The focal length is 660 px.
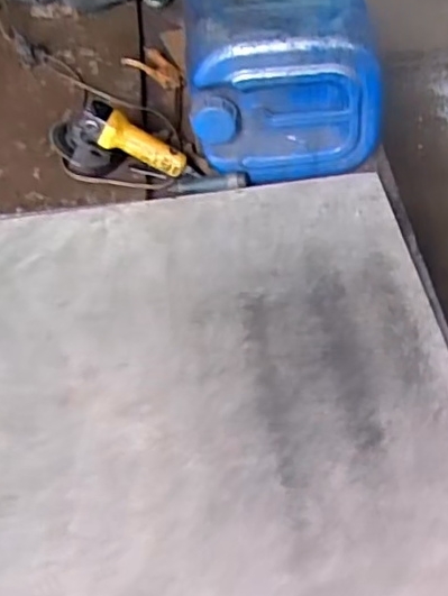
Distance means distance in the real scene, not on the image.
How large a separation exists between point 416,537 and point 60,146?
78.2 cm

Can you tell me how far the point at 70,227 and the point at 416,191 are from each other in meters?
1.086

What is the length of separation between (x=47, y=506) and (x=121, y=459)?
0.088 m

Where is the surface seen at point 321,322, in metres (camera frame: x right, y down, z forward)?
(0.132, 0.034, 0.866)

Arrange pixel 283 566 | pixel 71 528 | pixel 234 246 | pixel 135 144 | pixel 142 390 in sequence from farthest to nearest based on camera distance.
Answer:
1. pixel 135 144
2. pixel 234 246
3. pixel 142 390
4. pixel 71 528
5. pixel 283 566

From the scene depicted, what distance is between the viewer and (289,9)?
3.202 ft

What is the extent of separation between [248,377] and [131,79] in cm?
73.8

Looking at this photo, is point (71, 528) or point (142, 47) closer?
point (71, 528)

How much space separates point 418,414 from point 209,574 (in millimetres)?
291

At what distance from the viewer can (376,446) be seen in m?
0.723

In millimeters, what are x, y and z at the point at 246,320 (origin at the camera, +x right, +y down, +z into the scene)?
(34, 32, 879)

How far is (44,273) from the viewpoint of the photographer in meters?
0.992

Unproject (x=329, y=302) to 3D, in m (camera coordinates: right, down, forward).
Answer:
(0.146, 0.008, 0.887)

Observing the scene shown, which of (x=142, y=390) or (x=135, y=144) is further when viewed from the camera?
(x=135, y=144)

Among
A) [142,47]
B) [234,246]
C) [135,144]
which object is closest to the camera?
[234,246]

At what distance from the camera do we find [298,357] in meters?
0.832

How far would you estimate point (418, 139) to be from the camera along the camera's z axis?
1902 millimetres

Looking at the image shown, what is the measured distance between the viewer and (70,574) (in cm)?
67.9

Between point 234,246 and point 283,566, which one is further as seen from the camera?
point 234,246

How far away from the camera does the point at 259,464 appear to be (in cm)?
73.1

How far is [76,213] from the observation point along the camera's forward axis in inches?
42.18

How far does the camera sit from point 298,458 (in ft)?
2.388

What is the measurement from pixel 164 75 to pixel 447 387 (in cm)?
85.2
